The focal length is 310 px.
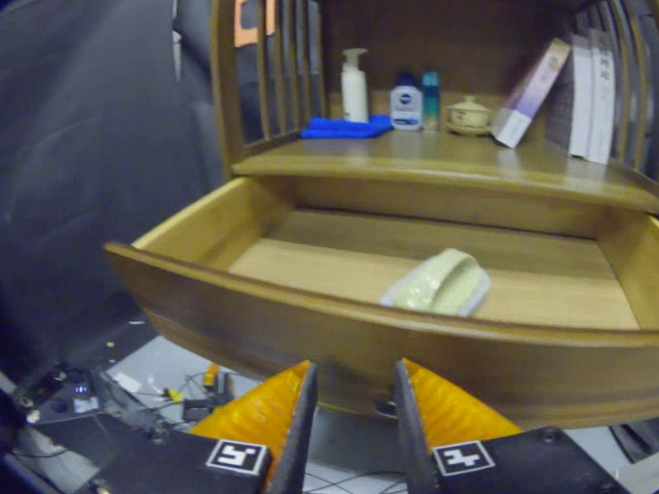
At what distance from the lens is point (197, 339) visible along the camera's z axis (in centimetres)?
23.6

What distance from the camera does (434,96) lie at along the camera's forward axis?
0.503 m

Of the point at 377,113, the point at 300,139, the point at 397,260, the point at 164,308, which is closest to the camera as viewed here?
the point at 164,308

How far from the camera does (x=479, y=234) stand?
0.392 m

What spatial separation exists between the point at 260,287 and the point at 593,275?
0.385 m

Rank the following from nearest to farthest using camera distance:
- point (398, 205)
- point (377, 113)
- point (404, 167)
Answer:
point (404, 167) → point (398, 205) → point (377, 113)

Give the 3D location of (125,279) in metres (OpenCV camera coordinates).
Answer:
(-0.188, 0.034, 0.238)

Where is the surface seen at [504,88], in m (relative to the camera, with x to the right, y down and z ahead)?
(0.334, -0.360, 0.459)

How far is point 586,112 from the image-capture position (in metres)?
0.301

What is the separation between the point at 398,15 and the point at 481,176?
49.0 cm

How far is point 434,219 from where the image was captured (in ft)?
1.447

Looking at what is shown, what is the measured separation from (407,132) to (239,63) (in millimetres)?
751

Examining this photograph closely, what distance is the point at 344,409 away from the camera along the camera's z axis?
0.674 feet

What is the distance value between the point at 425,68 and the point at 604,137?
1.243ft

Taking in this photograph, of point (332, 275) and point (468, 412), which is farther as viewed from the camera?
point (332, 275)

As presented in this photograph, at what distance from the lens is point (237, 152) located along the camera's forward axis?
385mm

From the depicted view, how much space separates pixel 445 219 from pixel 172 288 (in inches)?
14.61

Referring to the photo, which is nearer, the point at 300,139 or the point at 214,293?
the point at 214,293

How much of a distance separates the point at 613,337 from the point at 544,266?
26.3 centimetres

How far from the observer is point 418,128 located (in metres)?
0.554

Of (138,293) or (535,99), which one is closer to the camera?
(138,293)

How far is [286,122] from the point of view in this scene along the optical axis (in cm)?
50.4

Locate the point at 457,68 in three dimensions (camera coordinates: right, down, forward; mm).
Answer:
(243, -408, 475)
